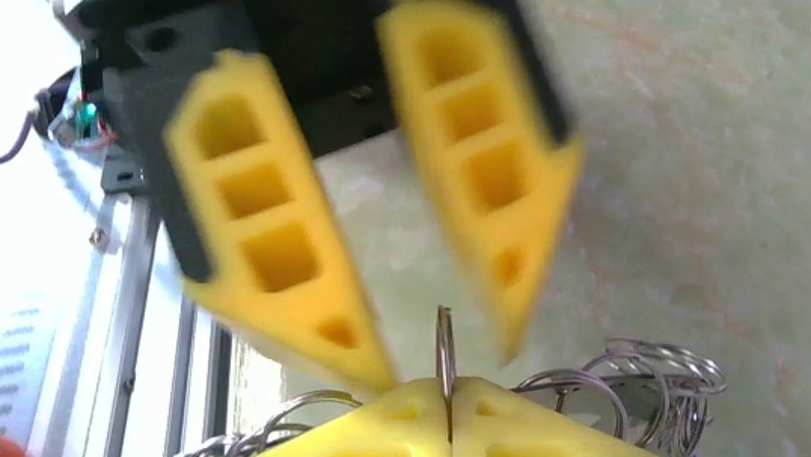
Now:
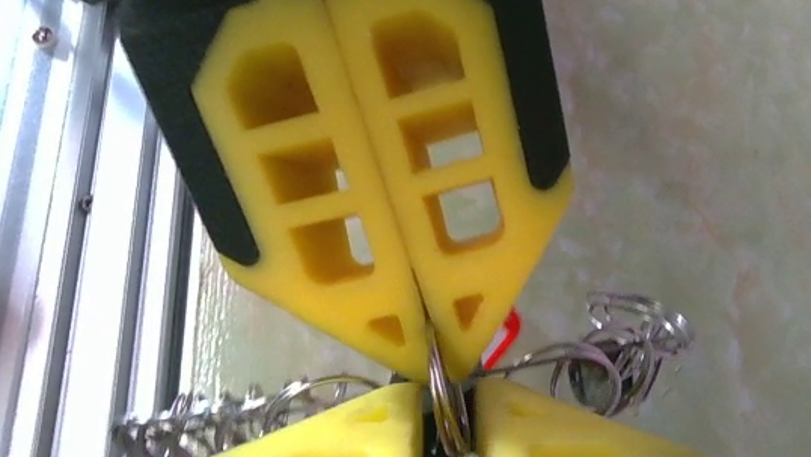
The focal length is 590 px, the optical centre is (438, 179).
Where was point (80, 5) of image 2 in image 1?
[129, 204]
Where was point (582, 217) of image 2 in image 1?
[600, 333]
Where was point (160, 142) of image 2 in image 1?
[196, 314]
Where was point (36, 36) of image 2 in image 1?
[92, 238]
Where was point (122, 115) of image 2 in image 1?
[164, 297]
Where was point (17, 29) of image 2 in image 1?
[77, 234]
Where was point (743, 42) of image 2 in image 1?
[727, 145]
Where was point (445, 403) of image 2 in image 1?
moved
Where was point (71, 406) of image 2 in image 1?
out of view
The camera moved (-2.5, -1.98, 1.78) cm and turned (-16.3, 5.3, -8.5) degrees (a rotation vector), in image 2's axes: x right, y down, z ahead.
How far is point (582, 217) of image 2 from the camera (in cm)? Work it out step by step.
Same point in image 1: (600, 333)
Lens distortion: small
Corrected for the turn = (600, 333) rotated by (16.3, -5.3, 8.5) degrees = (527, 178)
Parallax in x = 527 - 582 = -55 px
Pixels from centre = 527 - 438 = 89 px
Depth = (focal length · move right - pixels from centre · move ahead) / parallax = (590 · (-2.5) - 89 · 1.78) / (-55) = (-1475 - 158.42) / (-55) = -1633.42 / (-55) = 29.7 cm
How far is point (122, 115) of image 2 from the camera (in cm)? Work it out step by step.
Same point in image 1: (164, 297)
Lens distortion: small
Corrected for the turn = (164, 297) rotated by (16.3, -5.3, 8.5) degrees = (94, 82)
Parallax in y = 82 - 115 = -33 px
Pixels from centre = 82 - 179 = -97 px
Depth = (focal length · move down - pixels from centre · move ahead) / parallax = (590 · (-1.98) - (-97) · 1.78) / (-33) = (-1168.2 - (-172.66)) / (-33) = -995.54 / (-33) = 30.2 cm
